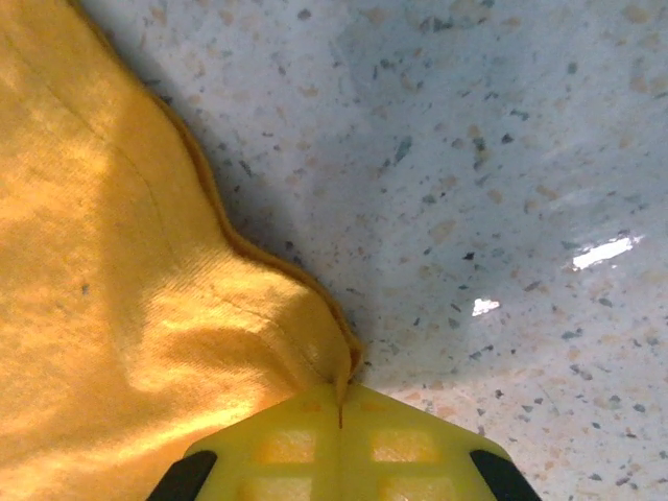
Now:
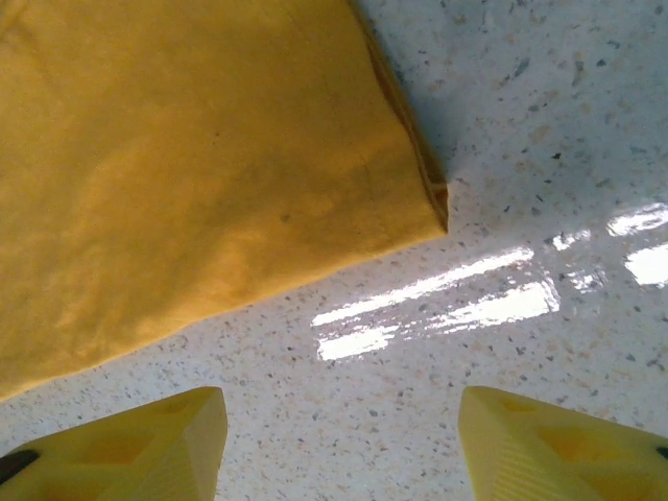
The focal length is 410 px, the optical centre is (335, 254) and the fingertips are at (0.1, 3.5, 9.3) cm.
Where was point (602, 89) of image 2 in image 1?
[514, 171]
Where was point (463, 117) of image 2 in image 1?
[340, 214]
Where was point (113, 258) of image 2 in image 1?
out of view
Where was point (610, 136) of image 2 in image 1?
[532, 229]
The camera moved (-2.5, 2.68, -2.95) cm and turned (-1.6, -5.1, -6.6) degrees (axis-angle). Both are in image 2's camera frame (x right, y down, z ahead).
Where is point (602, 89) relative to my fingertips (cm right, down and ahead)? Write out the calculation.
Same point in image 1: (514, 171)
Lens distortion: small
Corrected for the turn = (514, 171) rotated by (1.6, 5.1, 6.6) degrees = (570, 179)
Shift in y = 179 - 89 = 90 px
Pixels from centre = 179 - 254 = -75 px
Depth = (focal length · move down - pixels from centre · move ahead) / shift = (410 · 2.68 - (-75) · (-2.95)) / 90 = (1098.8 - 221.25) / 90 = 877.55 / 90 = 9.8 cm
Right of the camera ≈ 6.5 cm
Down from the camera ≈ -4.0 cm
From the fingertips = (right, down, depth) - fingertips = (6.5, -4.0, 9.8) - (0.1, 3.5, 9.3) = (6.4, -7.5, 0.5) cm
Between the fingers? no
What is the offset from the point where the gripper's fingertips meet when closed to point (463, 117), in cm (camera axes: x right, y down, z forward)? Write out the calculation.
Same point in image 1: (340, 214)
Lens distortion: small
Corrected for the turn = (340, 214) rotated by (1.6, 5.1, 6.6) degrees = (382, 205)
Shift in y = 205 - 117 = 88 px
Pixels from centre = 205 - 254 = -49 px
Depth = (focal length · move down - pixels from centre · move ahead) / shift = (410 · 2.68 - (-49) · (-2.95)) / 88 = (1098.8 - 144.55) / 88 = 954.25 / 88 = 10.8 cm
Right of the camera = (x - centre x) · depth / focal length = (463 - 335) · 10.8 / 410 = 3.4 cm
Down from the camera = (y - centre y) · depth / focal length = (117 - 254) · 10.8 / 410 = -3.6 cm
From the fingertips = (right, down, depth) - fingertips = (3.4, -3.6, 10.8) - (0.1, 3.5, 9.3) = (3.3, -7.1, 1.5) cm
Between the fingers? no
